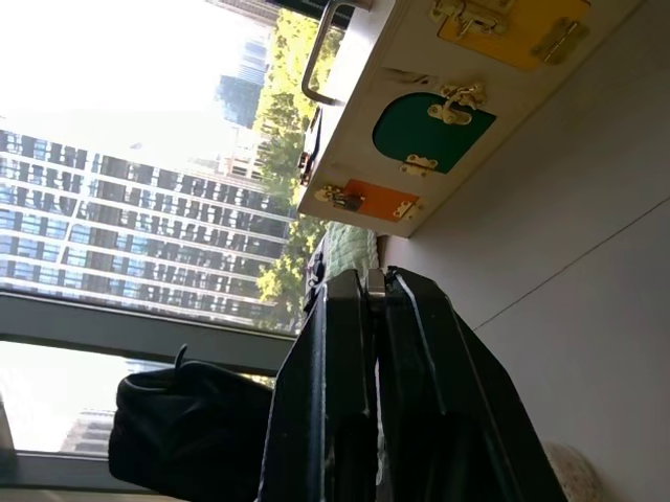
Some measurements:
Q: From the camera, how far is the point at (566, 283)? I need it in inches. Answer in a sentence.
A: The point at (566, 283) has a depth from the camera of 9.4 inches.
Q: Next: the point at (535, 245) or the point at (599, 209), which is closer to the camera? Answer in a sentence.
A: Out of the point at (535, 245) and the point at (599, 209), closest to the camera is the point at (599, 209).
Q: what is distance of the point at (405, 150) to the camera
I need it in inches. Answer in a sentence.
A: Looking through the camera, the point at (405, 150) is about 12.9 inches away.
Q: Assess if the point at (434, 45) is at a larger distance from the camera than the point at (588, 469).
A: yes
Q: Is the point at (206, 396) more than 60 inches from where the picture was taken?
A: no
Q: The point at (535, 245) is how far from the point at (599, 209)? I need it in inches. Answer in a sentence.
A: Going straight from the point at (599, 209) to the point at (535, 245) covers 1.9 inches.
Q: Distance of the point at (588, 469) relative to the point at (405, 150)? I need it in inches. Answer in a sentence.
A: The distance from the point at (405, 150) to the point at (588, 469) is 9.2 inches.
